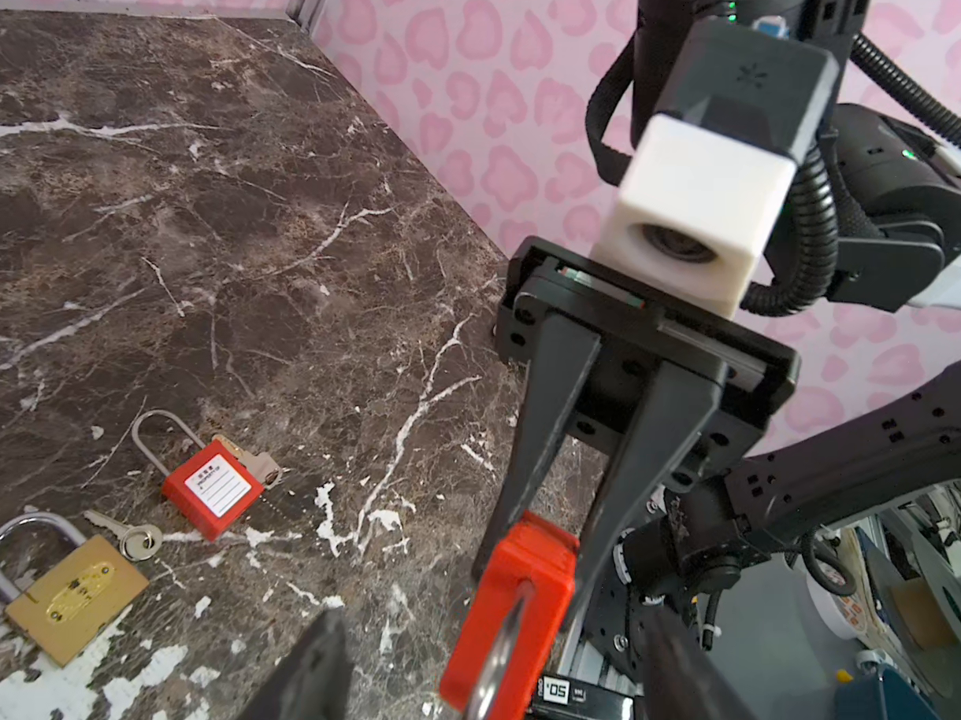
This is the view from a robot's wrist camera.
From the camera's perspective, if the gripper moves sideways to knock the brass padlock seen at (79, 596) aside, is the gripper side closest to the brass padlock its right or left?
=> Left.
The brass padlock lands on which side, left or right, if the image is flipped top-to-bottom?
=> Left.
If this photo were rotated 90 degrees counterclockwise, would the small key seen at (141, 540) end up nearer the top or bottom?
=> Bottom.
